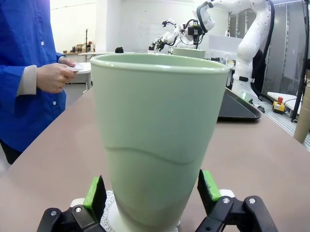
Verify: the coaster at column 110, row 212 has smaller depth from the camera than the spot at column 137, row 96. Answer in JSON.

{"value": false}

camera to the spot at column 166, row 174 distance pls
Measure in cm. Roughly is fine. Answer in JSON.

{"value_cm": 9}

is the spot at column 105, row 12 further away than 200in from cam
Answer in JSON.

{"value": false}

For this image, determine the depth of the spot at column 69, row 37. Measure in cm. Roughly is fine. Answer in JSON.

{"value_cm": 427}

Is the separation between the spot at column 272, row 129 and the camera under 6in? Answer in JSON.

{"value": false}

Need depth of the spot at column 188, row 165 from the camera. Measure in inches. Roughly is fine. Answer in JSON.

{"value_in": 4}

